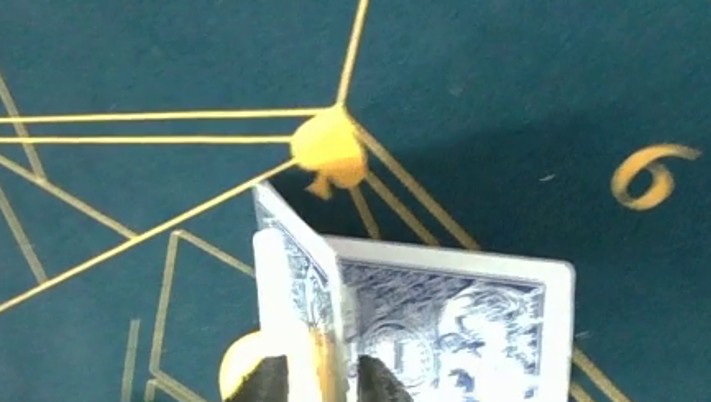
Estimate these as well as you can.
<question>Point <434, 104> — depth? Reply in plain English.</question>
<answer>The range from the camera to point <434, 104> is 6.7 in.</answer>
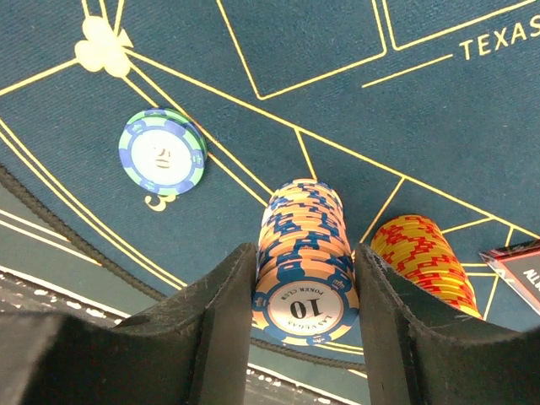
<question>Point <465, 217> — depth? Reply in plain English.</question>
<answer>The range from the camera to point <465, 217> is 7.5 in.</answer>
